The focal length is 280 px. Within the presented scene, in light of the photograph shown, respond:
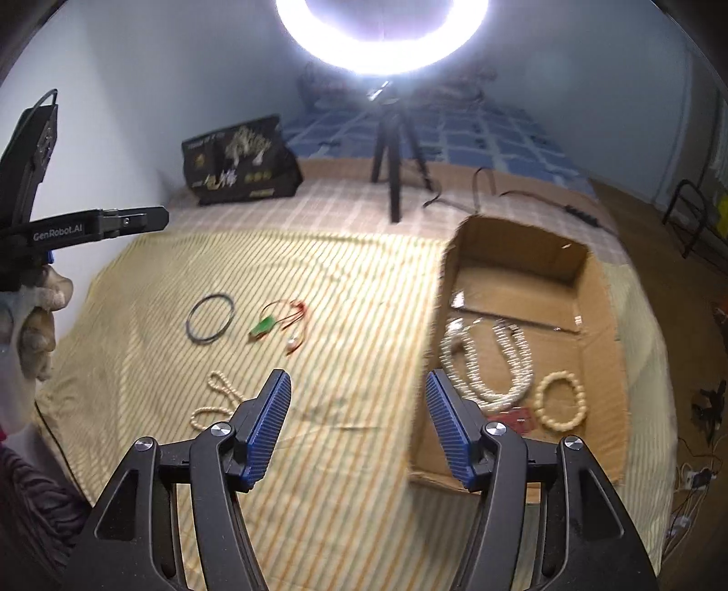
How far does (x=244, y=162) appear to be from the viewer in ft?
1.402

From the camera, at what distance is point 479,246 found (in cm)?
29.8

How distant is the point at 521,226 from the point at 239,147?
18.12 inches

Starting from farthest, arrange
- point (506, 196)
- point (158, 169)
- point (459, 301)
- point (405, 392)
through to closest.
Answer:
point (158, 169) → point (506, 196) → point (459, 301) → point (405, 392)

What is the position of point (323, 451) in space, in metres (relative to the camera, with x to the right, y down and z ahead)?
(-0.028, 0.123, 0.207)

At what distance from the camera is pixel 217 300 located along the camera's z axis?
32.4 centimetres

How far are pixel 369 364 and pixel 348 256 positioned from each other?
0.148 meters

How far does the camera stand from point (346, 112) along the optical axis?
89.5cm

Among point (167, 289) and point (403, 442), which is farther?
point (167, 289)

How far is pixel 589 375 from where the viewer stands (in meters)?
0.193

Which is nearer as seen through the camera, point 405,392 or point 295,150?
point 405,392

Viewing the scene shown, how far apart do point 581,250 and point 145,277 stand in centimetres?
62.4

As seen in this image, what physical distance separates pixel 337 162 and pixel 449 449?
57.5 centimetres

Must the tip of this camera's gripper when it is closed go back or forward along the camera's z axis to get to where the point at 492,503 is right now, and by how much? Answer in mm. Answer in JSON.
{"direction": "back", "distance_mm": 84}

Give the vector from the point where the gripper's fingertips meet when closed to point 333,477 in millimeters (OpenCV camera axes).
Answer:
(-20, 103, 62)

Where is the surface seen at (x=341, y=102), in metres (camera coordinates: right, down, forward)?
(-0.065, -0.808, 0.920)

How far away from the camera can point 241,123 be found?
38.1 cm

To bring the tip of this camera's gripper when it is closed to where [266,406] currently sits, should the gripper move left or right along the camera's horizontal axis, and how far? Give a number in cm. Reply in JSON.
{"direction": "left", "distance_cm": 3.2}

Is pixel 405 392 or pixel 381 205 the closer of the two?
pixel 405 392

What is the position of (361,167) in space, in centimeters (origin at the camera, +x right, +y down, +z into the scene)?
(0.6, -26.5, 51.0)

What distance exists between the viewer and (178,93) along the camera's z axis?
0.441 m

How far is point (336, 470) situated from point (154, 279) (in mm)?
394

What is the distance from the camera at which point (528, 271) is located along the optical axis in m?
0.290

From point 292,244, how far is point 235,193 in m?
0.209

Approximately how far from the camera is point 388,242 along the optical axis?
13.63 inches

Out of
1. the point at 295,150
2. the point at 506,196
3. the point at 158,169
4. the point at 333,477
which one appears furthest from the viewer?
the point at 295,150

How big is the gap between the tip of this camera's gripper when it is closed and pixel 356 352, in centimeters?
13.1
